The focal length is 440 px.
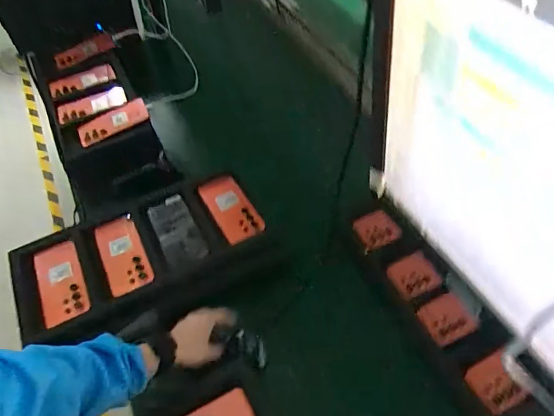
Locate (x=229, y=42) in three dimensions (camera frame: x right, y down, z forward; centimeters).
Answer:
(-13.5, -47.6, 125.0)

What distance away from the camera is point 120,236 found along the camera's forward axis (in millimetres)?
860

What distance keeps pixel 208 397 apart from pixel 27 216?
1.77 meters

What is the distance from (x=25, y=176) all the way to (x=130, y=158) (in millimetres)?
1372

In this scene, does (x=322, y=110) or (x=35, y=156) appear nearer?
(x=322, y=110)

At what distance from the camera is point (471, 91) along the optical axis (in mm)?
256

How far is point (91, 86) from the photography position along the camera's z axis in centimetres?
120.7

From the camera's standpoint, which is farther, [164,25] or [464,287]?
[164,25]

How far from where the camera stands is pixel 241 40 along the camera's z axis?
1.23 meters

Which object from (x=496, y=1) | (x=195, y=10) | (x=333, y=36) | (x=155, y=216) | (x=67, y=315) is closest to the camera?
(x=496, y=1)

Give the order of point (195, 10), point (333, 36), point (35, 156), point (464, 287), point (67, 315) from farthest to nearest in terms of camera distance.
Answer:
point (35, 156), point (333, 36), point (195, 10), point (67, 315), point (464, 287)

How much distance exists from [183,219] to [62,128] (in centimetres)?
44.3

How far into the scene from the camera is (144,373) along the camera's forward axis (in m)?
0.56

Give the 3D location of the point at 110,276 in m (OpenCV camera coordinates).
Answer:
(-0.311, 0.128, 0.817)

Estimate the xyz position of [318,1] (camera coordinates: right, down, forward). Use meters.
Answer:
(0.125, -0.621, 1.307)

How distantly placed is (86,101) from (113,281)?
0.57 m

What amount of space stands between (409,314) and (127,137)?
0.75 meters

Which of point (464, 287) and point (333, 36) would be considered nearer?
point (464, 287)

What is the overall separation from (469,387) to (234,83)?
1001 mm

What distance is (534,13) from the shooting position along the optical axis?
0.618 feet

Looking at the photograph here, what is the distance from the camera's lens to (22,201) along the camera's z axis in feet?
6.69

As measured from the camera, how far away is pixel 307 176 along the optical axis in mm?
1441

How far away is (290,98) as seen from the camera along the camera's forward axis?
1.33m
